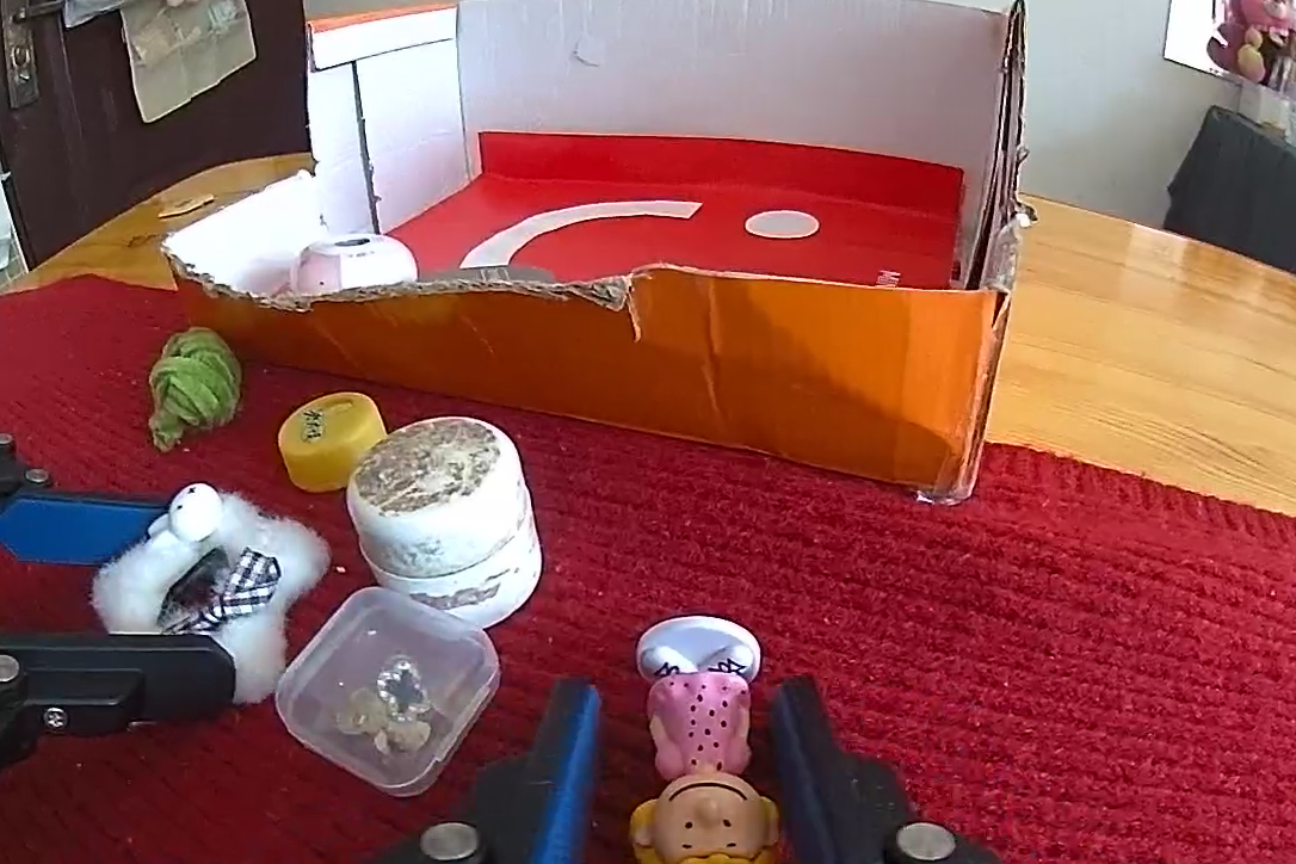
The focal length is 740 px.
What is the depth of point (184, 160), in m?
1.122
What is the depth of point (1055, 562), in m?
0.145
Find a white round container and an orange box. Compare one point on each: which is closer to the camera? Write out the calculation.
White round container: pixel (437, 503), depth ≈ 12.5 cm
Orange box: pixel (821, 99), depth ≈ 29.5 cm
Compare the depths: 12.5 < 29.5
Closer: white round container
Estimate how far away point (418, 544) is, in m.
0.124
